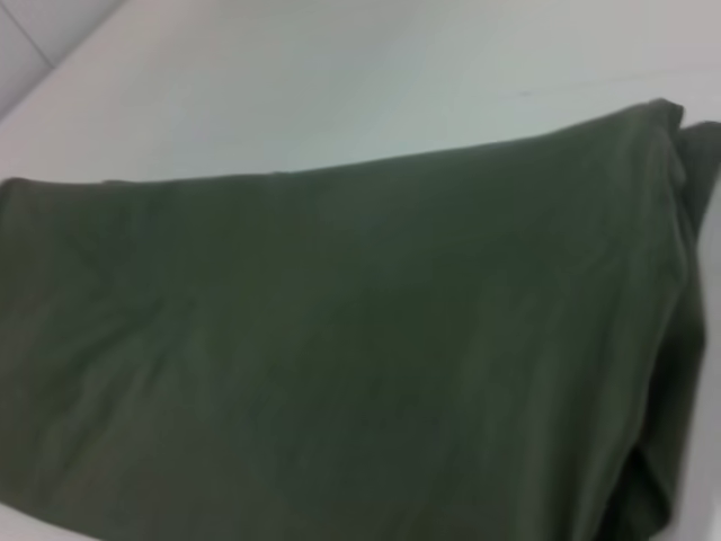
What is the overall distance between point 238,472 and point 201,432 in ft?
0.117

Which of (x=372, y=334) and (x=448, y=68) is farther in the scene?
(x=448, y=68)

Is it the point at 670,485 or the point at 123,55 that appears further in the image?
the point at 123,55

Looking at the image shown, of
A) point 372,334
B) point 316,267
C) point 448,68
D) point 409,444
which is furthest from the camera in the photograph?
point 448,68

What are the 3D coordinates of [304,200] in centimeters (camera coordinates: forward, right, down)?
(41.2, -3.8, -4.4)

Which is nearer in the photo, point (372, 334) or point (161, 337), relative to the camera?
point (372, 334)

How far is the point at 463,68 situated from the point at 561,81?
3.21 inches

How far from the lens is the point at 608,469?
210 mm

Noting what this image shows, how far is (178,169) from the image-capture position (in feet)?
1.753

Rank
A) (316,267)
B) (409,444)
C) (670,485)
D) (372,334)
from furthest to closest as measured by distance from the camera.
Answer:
1. (316,267)
2. (372,334)
3. (409,444)
4. (670,485)

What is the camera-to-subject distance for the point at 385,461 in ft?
0.832

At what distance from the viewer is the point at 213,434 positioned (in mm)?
302

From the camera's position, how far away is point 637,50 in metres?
0.379

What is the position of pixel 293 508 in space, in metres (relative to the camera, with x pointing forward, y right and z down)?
(0.258, -0.028, 0.089)

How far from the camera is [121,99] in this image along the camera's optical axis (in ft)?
2.359

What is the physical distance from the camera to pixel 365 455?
259 millimetres

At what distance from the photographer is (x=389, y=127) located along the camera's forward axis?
43.9 cm

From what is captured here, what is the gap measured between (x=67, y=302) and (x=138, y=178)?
14.9cm

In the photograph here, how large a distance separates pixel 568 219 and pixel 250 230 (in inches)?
7.75

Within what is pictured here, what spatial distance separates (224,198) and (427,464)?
0.265 m

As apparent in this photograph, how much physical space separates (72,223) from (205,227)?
5.25 inches

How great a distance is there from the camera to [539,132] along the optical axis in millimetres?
366

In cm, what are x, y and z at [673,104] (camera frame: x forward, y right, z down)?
(32.3, 14.3, -7.9)
